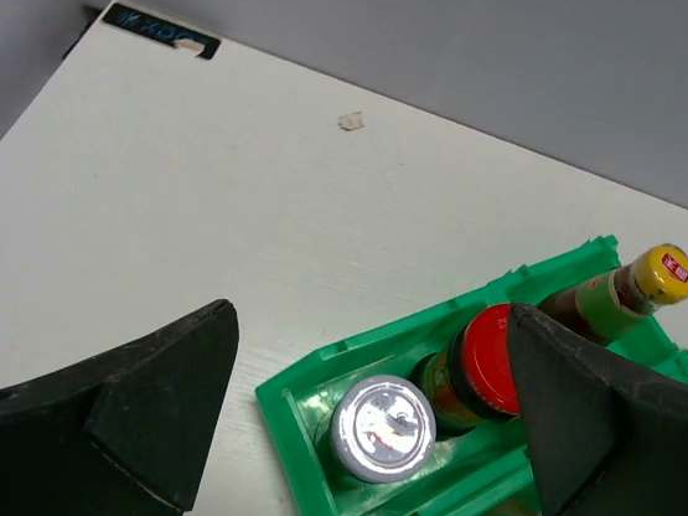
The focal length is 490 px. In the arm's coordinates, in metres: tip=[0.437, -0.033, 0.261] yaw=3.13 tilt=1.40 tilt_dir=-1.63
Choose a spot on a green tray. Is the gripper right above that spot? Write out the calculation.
Green tray: pixel (425, 512)
Going straight down, the gripper lands at: (289, 428)
Error right in the image ≈ 0.081 m
Error up in the image ≈ -0.049 m
Image right, in the arm's axes = (cos(yaw), sin(yaw)) = (cos(3.13), sin(3.13)) = (-1.000, 0.012)
Image up, in the arm's axes = (-sin(yaw), cos(yaw)) = (-0.012, -1.000)
Move = error right · image right + error up · image up = 0.081 · (-1.000, 0.012) + (-0.049) · (-0.012, -1.000) = (-0.080, 0.050) m
New position = tip + move = (0.437, -0.033) + (-0.080, 0.050) = (0.357, 0.017) m
Length of the move = √((-0.080)² + 0.050²) = 0.094 m
Lined up (within 0.02 m)? 0.094 ≥ 0.02, so no
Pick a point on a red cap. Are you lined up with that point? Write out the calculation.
Red cap: pixel (486, 359)
Going straight down, the gripper lands at: (289, 428)
Error right in the image ≈ 0.096 m
Error up in the image ≈ 0.028 m
Image right, in the arm's axes = (cos(yaw), sin(yaw)) = (cos(3.13), sin(3.13)) = (-1.000, 0.012)
Image up, in the arm's axes = (-sin(yaw), cos(yaw)) = (-0.012, -1.000)
Move = error right · image right + error up · image up = 0.096 · (-1.000, 0.012) + 0.028 · (-0.012, -1.000) = (-0.096, -0.027) m
New position = tip + move = (0.437, -0.033) + (-0.096, -0.027) = (0.341, -0.060) m
Length of the move = √((-0.096)² + (-0.027)²) = 0.100 m
Lined up (within 0.02 m)? 0.100 ≥ 0.02, so no
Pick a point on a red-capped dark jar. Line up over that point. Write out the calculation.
Red-capped dark jar: pixel (466, 383)
Going straight down, the gripper lands at: (289, 428)
Error right in the image ≈ 0.089 m
Error up in the image ≈ 0.016 m
Image right, in the arm's axes = (cos(yaw), sin(yaw)) = (cos(3.13), sin(3.13)) = (-1.000, 0.012)
Image up, in the arm's axes = (-sin(yaw), cos(yaw)) = (-0.012, -1.000)
Move = error right · image right + error up · image up = 0.089 · (-1.000, 0.012) + 0.016 · (-0.012, -1.000) = (-0.089, -0.015) m
New position = tip + move = (0.437, -0.033) + (-0.089, -0.015) = (0.348, -0.048) m
Length of the move = √((-0.089)² + (-0.015)²) = 0.090 m
Lined up before moving (within 0.02 m)? 0.090 ≥ 0.02, so no
